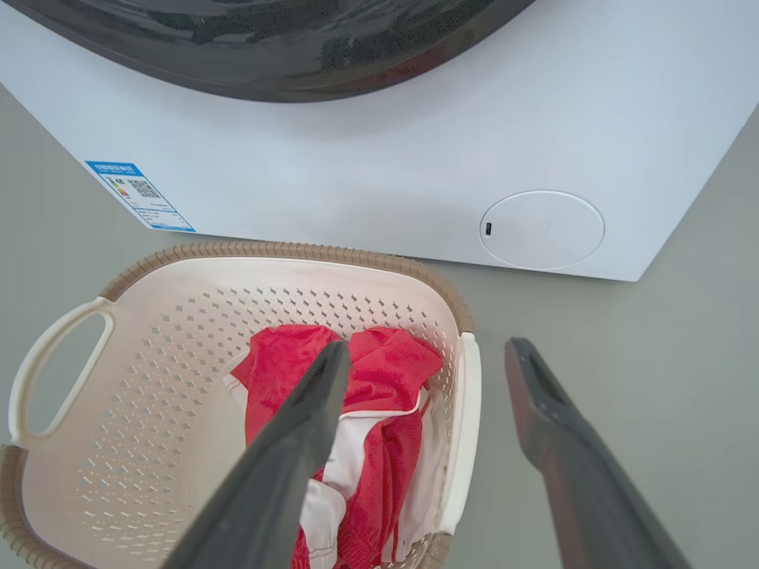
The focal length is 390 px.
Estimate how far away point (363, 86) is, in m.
0.25
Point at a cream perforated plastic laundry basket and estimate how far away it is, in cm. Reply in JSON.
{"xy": [109, 479], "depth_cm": 29.4}
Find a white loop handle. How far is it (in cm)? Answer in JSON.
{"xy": [99, 307], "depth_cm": 29.2}
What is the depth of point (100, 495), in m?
0.28
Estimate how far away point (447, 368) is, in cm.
28.9
